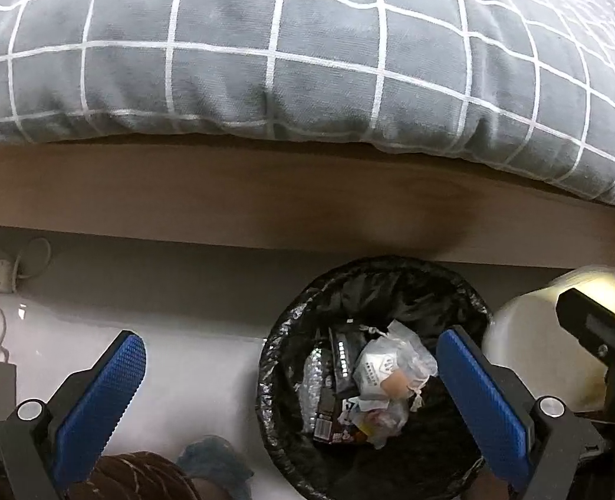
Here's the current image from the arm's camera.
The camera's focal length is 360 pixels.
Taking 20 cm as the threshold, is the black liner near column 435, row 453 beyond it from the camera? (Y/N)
Y
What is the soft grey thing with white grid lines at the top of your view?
Bedding, such as a duvet
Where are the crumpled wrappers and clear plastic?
They are inside the bin, on its black liner.
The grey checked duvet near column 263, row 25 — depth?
I'd estimate 13.9 cm.
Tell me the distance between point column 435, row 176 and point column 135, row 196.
Estimated: 23.1 cm.
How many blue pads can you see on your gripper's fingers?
There are two blue pads, one on each finger.
